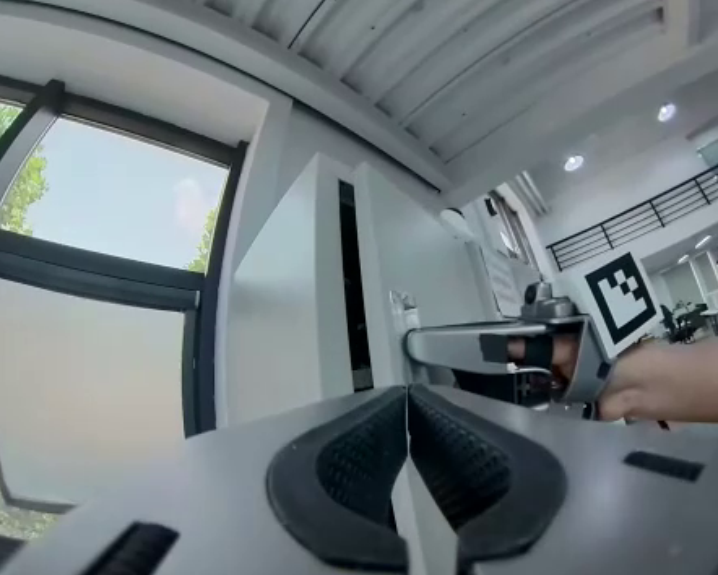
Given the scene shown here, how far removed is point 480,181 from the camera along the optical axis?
1.395 meters

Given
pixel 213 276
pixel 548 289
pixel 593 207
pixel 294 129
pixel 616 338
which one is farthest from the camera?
pixel 593 207

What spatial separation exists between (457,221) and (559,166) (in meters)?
6.585

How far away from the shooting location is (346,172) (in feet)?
0.952

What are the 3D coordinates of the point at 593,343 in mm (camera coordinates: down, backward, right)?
(38, -106, 140)

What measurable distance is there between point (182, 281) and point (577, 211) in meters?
7.462

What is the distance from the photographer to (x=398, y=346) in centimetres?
18.6

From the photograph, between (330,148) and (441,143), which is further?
(441,143)

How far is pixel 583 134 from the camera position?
0.909m

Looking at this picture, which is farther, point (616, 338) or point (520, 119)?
point (520, 119)

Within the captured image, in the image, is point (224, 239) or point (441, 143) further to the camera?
point (441, 143)

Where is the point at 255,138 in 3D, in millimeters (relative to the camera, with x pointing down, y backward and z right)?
(-538, -812, -402)

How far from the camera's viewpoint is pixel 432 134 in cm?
133.3

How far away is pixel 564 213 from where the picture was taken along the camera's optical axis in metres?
4.843

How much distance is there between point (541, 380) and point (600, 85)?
1.778m

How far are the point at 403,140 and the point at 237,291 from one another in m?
1.227

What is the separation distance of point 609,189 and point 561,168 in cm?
141.6

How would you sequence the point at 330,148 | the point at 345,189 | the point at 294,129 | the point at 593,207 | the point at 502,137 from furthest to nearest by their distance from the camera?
the point at 593,207
the point at 502,137
the point at 330,148
the point at 294,129
the point at 345,189

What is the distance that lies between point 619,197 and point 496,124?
19.714 ft

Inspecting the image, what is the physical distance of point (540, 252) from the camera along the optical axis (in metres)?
4.786

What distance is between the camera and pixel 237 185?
2.950ft

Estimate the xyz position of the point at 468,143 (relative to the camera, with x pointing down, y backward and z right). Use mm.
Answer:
(-982, -1383, 712)

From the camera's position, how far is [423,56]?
876 millimetres
